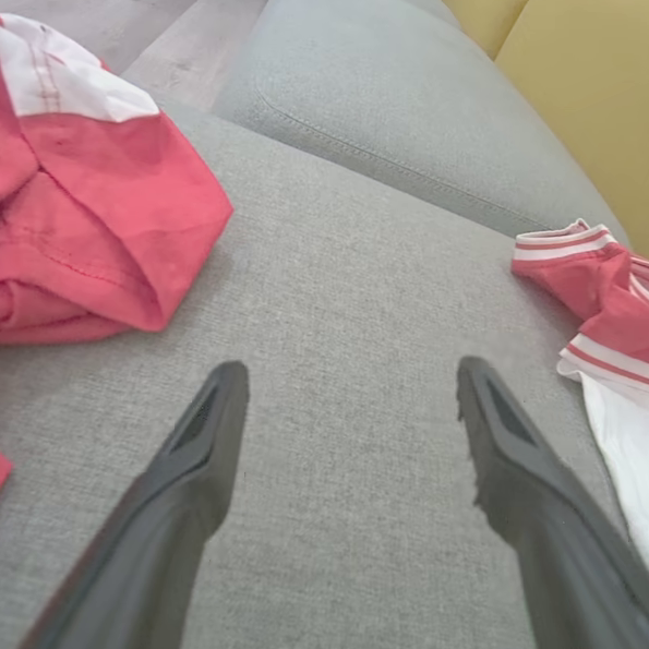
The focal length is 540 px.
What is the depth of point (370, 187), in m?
0.390
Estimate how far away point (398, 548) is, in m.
0.175
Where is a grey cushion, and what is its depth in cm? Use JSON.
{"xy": [365, 84], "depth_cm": 61.7}
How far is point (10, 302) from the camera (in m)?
0.151
